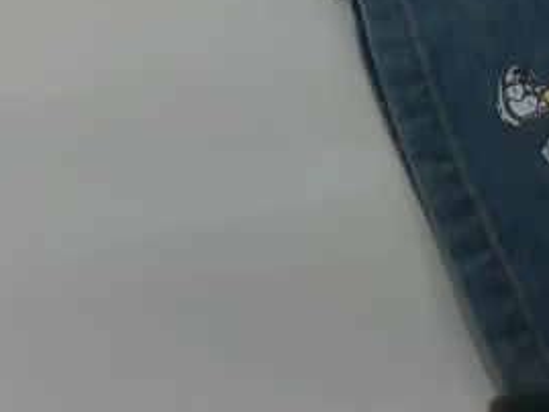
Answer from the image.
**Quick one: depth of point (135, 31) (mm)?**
414 millimeters

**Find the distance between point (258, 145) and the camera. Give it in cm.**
40 centimeters

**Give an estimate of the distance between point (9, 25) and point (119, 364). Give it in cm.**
12 centimeters

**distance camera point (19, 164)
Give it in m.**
0.40 meters

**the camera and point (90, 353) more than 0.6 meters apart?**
No

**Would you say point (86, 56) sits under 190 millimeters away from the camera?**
No

